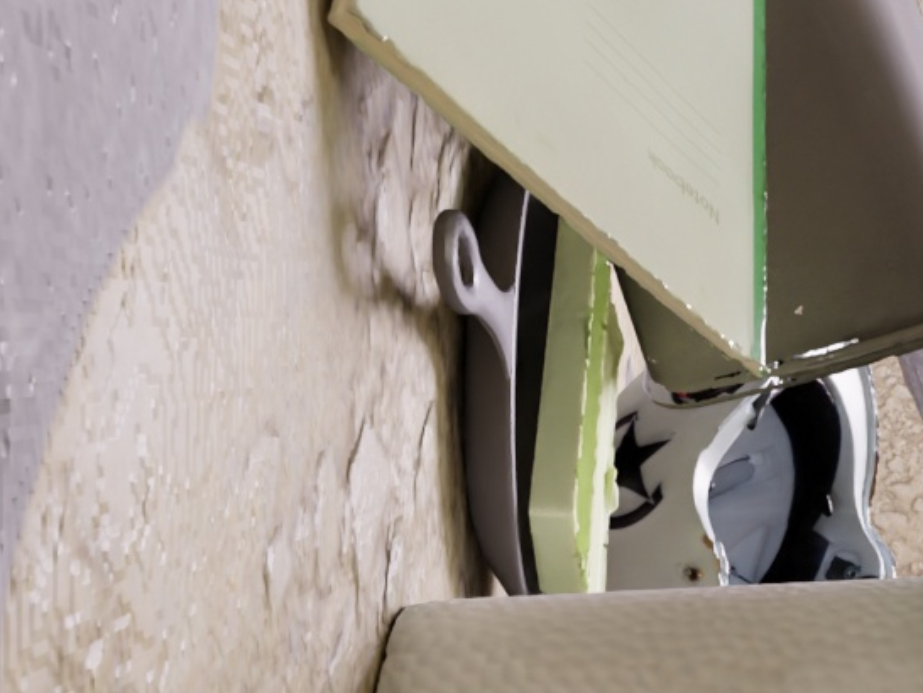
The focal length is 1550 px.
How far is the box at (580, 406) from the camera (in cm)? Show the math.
Opposite edges: (592, 245), (554, 595)
Physical span ≈ 15.5 cm
Span in the image = √((592 − 554)² + (595 − 245)²) = 352 px
Depth = focal length × physical span / span in the image = 1550 × 15.5 / 352 = 68.3 cm
